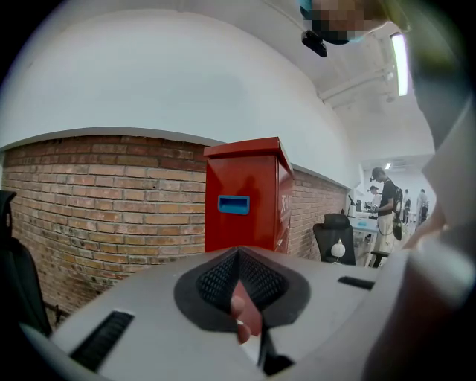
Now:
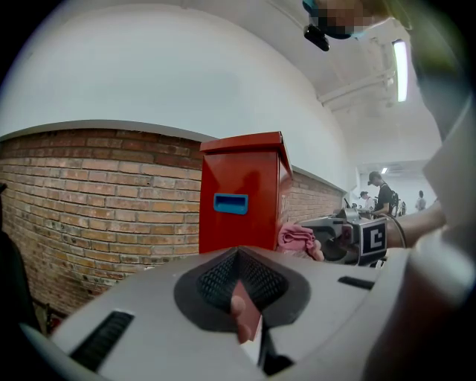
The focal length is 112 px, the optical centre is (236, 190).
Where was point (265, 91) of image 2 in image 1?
[264, 91]
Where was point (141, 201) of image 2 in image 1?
[148, 203]
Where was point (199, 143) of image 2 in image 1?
[202, 147]
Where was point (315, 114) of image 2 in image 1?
[316, 111]
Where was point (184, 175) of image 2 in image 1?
[189, 178]
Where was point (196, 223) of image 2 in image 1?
[202, 224]
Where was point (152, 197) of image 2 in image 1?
[159, 200]
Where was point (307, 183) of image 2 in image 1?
[310, 181]
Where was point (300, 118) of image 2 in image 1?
[300, 117]
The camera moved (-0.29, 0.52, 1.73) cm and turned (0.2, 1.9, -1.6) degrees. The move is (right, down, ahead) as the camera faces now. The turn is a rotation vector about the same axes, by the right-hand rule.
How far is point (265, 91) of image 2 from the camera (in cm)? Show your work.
In image 1: (264, 91)
Lens distortion: too large to triangulate
Depth ~ 66.0 cm
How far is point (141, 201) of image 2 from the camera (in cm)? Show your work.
In image 1: (148, 203)
Lens distortion: too large to triangulate
Depth ~ 45.0 cm
